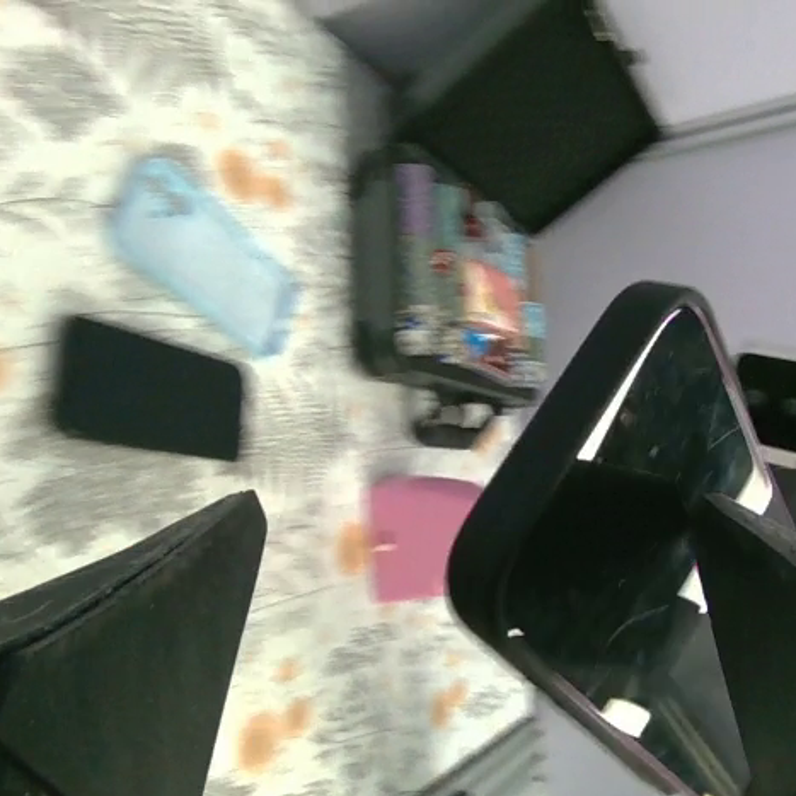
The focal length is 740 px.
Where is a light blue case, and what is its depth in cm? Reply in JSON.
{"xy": [179, 239], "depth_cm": 48.6}
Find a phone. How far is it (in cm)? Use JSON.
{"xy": [145, 392], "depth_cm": 44.5}
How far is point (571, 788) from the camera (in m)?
0.936
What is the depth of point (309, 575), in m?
0.578
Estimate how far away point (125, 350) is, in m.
0.434
